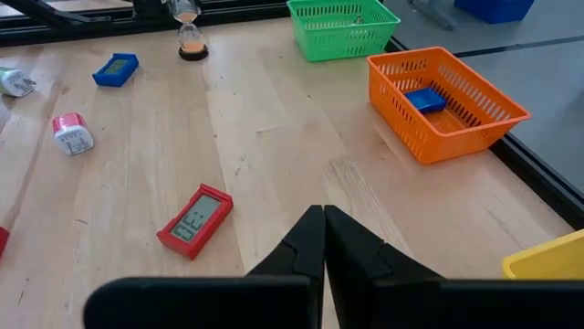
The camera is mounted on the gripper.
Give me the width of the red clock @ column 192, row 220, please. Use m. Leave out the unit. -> 0.036
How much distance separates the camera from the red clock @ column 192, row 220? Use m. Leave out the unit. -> 0.258
